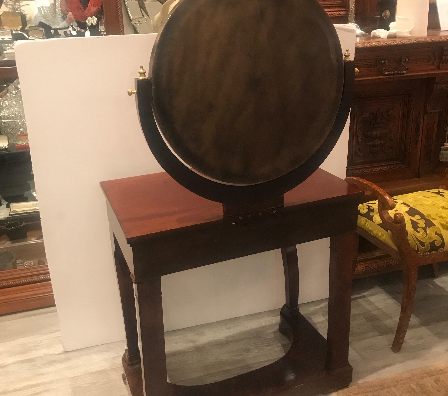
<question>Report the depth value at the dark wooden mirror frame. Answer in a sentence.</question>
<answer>Measured from the camera, the dark wooden mirror frame is 2.05 m away.</answer>
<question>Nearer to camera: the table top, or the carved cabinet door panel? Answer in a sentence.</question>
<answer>Comparing the table top with the carved cabinet door panel, the nearer to the camera is the table top.</answer>
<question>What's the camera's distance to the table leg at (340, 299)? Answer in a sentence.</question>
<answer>Measured from the camera, the table leg at (340, 299) is 2.38 m away.</answer>
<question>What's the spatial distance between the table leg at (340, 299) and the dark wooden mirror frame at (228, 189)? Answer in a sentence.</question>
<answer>The table leg at (340, 299) and the dark wooden mirror frame at (228, 189) sit about 0.63 m from each other.</answer>
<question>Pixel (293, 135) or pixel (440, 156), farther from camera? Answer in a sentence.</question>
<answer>Measured from the camera, the farther of pixel (293, 135) and pixel (440, 156) is pixel (440, 156).</answer>
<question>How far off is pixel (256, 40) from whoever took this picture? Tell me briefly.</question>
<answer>The camera is separated from pixel (256, 40) by 1.93 m.</answer>
